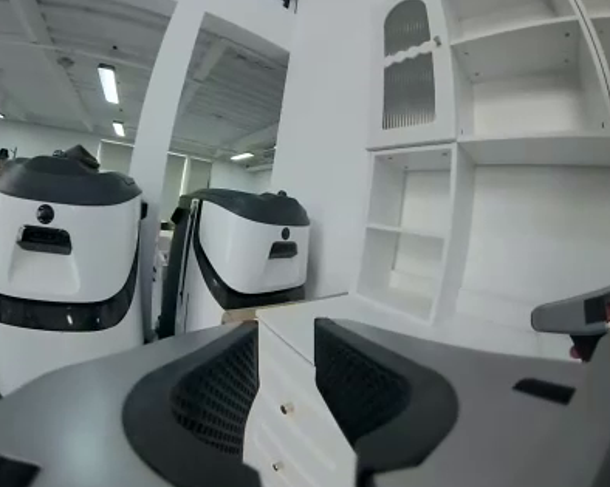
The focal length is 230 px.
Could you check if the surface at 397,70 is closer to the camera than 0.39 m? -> no
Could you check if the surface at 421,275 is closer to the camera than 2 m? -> yes
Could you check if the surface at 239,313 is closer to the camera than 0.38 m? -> no
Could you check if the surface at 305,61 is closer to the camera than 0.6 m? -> no
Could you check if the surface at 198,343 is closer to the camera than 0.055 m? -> no
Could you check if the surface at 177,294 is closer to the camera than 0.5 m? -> no
